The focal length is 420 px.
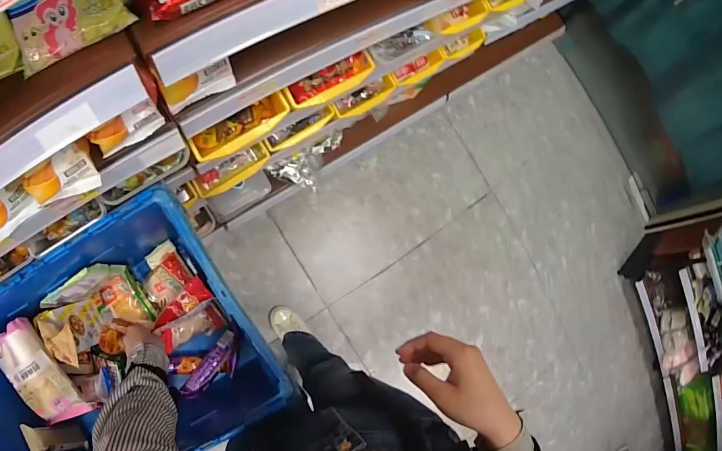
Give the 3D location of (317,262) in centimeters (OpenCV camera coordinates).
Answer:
(-14.5, 12.5, 138.4)

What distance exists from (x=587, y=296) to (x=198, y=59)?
1.843 m

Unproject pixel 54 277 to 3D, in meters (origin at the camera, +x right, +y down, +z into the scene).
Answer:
(-0.548, 0.112, 0.604)

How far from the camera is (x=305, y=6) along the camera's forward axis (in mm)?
401

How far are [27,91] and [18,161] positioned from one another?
0.070 meters

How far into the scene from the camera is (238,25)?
1.195ft

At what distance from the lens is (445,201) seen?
1552mm

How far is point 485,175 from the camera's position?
1.629 meters

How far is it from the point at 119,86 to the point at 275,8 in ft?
0.581

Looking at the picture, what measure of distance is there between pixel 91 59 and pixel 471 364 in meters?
0.470

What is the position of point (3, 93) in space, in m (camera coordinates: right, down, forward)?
(-0.347, -0.123, 0.279)

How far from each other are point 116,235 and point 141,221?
6.5 cm

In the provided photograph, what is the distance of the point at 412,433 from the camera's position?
0.466 meters

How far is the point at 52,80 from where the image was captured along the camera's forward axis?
0.293 meters

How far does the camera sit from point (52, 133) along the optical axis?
0.305 metres

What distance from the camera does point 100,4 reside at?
0.909 feet

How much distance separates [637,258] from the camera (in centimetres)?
170.5
